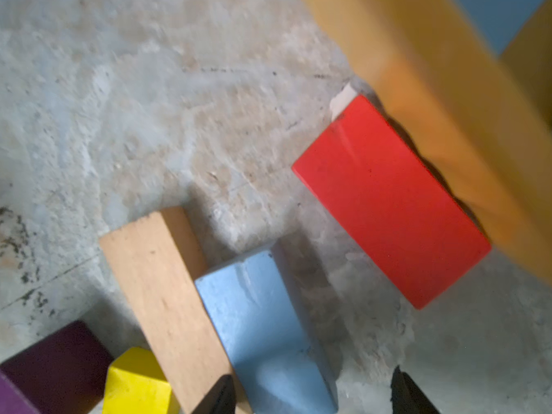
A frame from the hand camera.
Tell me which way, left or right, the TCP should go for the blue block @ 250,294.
Left!

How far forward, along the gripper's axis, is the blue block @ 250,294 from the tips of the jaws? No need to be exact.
I'd say 1 cm.

